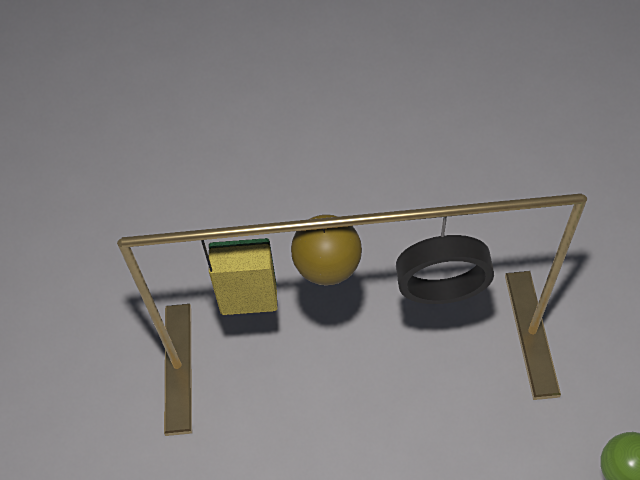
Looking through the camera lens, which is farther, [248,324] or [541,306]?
[248,324]

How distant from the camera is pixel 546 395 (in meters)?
0.97

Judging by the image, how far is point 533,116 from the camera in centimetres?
118.9

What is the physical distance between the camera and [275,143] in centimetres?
118.4

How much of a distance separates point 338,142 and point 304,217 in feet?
0.42

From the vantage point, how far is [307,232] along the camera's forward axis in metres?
0.80

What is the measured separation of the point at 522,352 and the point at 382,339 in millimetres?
162

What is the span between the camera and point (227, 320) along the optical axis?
104.4 centimetres

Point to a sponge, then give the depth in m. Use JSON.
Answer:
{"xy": [243, 276], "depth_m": 0.839}

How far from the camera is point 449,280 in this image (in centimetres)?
88.1

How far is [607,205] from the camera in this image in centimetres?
110.8

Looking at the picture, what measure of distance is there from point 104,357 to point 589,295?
0.58 m

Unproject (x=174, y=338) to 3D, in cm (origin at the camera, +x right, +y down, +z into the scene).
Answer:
(-17.1, 11.6, 102.1)

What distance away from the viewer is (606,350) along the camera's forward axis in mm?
1003

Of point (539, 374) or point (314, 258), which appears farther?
point (539, 374)

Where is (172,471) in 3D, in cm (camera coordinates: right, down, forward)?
(-16.1, 25.3, 94.9)

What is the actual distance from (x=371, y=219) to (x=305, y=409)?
0.30 meters

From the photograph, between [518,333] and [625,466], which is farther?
[518,333]
